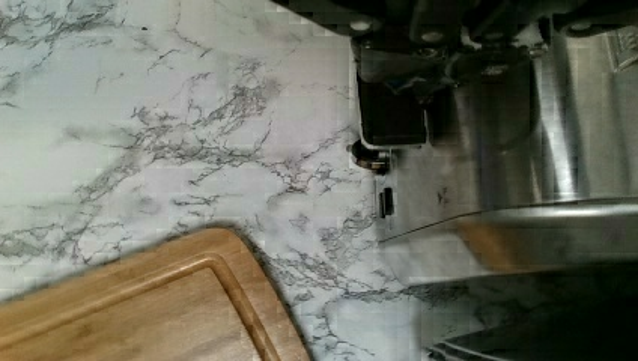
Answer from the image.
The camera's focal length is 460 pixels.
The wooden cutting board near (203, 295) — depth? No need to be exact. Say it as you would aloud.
two hundred eighty-seven millimetres
